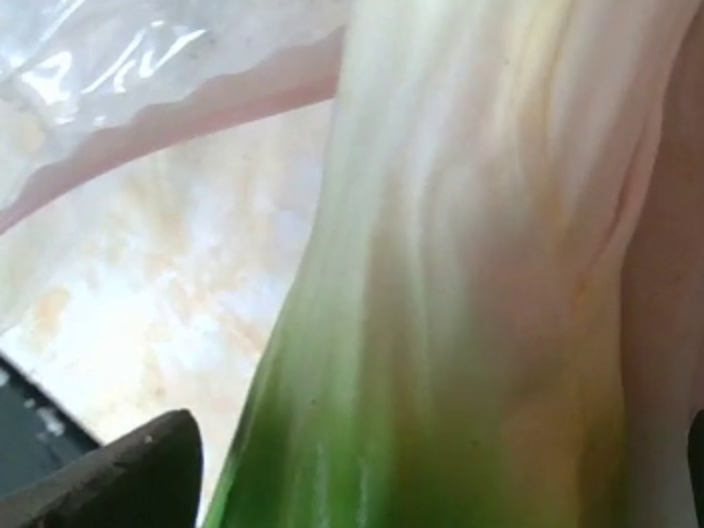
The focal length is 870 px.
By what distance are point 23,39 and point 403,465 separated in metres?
0.21

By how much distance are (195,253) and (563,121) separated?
0.461ft

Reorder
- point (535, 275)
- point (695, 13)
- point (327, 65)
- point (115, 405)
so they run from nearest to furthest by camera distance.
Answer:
point (535, 275) → point (695, 13) → point (327, 65) → point (115, 405)

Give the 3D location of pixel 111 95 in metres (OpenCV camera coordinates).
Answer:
(-0.064, -0.045, 0.246)

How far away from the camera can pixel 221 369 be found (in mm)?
231

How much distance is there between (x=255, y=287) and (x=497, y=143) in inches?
4.65

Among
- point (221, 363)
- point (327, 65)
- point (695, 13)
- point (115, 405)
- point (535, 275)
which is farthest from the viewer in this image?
point (115, 405)

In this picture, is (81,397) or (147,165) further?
(81,397)

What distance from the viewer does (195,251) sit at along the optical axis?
0.759ft

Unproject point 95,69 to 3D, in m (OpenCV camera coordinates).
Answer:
(-0.068, -0.052, 0.248)

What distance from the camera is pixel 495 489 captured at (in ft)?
0.38

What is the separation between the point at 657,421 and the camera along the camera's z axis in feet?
0.49

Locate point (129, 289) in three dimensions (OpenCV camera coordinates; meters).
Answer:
(-0.062, 0.007, 0.254)

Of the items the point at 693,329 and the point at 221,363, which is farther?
the point at 221,363

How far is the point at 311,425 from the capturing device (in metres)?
0.12

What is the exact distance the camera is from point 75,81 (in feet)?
0.84

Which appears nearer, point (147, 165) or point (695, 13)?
point (695, 13)

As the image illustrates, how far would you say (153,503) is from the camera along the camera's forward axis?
4.95 inches

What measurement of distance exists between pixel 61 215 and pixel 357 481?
0.592 feet

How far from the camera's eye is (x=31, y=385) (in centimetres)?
29.9

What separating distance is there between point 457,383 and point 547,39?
46 mm

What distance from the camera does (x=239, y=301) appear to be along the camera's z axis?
22.2cm
